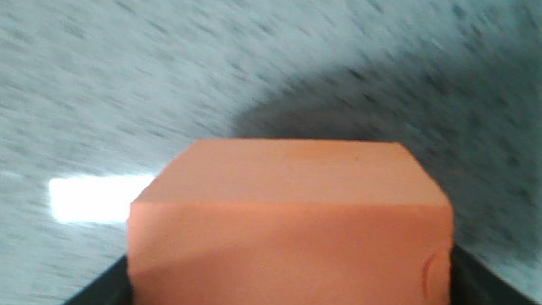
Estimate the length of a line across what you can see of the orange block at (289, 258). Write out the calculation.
Actual size ≈ 6.0 cm
Endpoints: (127, 258), (449, 258)
Size in the image = 449 - 127 = 322 px
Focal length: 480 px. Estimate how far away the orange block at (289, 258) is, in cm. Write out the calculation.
Distance = focal length × actual size / size in the image = 480 × 6.0 / 322 = 8.9 cm
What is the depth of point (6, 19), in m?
0.164
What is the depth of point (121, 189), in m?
0.169
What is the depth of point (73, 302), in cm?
8.3
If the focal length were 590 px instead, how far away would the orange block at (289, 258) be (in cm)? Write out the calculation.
Distance = focal length × actual size / size in the image = 590 × 6.0 / 322 = 11.0 cm
